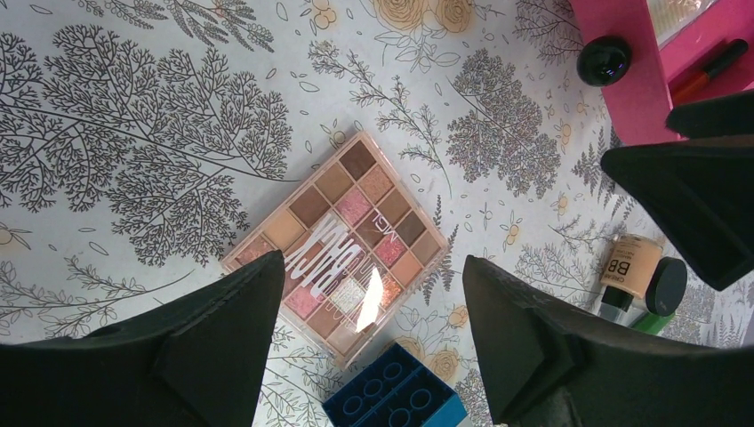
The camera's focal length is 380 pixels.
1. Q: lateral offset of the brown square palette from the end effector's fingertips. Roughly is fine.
0.01 m left.
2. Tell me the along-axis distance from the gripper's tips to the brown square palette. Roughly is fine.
0.06 m.
